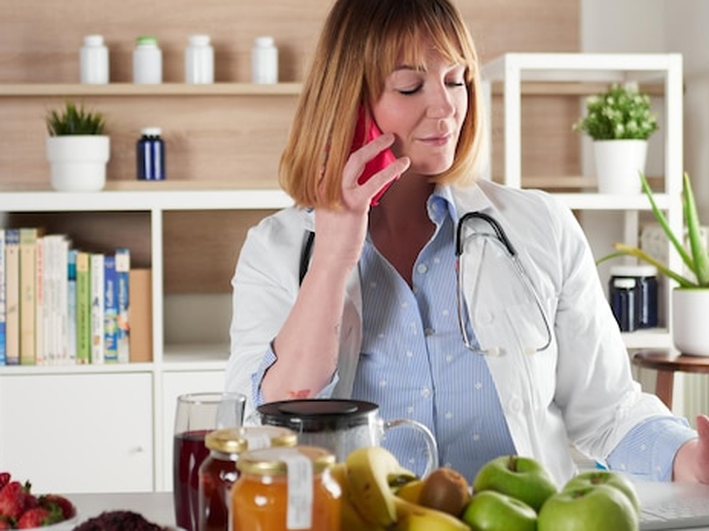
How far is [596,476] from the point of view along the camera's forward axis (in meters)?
1.27

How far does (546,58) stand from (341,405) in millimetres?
2132

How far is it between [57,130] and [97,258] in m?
0.36

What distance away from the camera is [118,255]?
3365 millimetres

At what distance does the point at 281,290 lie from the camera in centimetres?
199

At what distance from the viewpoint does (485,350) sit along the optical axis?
1909 millimetres

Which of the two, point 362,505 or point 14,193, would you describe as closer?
point 362,505

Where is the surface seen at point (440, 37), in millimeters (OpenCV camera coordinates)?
(135, -356, 1958)

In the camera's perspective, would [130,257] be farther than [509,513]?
Yes

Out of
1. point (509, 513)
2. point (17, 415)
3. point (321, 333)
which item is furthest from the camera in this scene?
point (17, 415)

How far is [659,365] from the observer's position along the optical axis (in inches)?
121

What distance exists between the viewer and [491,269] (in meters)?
1.98

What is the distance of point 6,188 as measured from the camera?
136 inches

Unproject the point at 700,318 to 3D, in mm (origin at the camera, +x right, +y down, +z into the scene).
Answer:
(846, 129, 3070)

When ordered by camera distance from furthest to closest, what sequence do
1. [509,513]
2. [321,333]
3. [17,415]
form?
[17,415], [321,333], [509,513]

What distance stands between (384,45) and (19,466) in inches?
72.8

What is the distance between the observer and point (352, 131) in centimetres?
199

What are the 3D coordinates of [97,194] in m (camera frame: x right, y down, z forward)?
(-0.68, -0.19, 3.32)

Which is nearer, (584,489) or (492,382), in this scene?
(584,489)

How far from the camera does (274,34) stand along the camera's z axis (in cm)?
360

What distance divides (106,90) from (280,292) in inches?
65.5

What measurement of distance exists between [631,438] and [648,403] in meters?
0.10

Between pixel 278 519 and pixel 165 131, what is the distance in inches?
103
